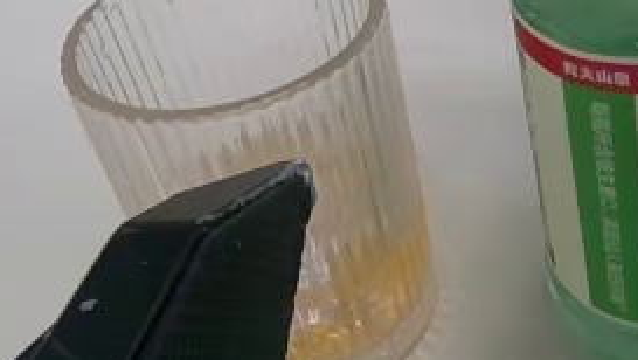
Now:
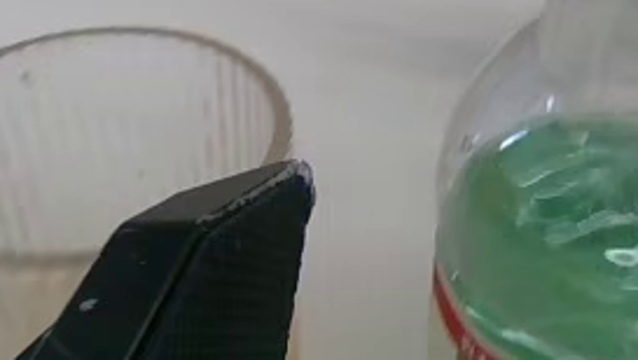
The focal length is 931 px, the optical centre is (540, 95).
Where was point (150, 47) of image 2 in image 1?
out of view
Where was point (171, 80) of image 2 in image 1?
out of view
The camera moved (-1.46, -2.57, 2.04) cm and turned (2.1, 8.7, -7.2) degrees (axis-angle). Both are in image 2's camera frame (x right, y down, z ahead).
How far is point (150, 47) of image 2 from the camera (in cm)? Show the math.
Match in image 1: out of view, so can't triangulate
Estimated depth ≈ 19.2 cm
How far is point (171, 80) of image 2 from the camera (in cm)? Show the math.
Match in image 1: out of view, so can't triangulate
Estimated depth ≈ 19.5 cm
